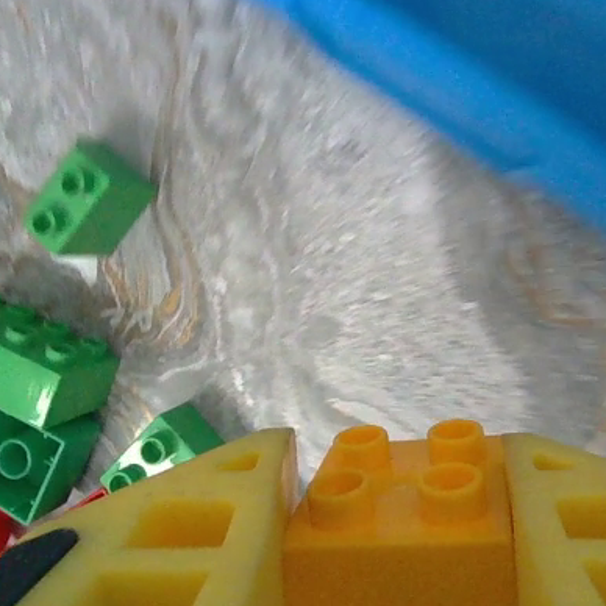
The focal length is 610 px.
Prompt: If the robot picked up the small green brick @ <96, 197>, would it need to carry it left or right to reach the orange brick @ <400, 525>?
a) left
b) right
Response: b

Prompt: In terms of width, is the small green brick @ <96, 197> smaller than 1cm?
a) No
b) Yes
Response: a

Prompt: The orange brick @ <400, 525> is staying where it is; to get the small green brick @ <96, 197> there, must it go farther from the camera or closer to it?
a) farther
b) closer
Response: b

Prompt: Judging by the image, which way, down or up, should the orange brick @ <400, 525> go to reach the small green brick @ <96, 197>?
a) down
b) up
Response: b

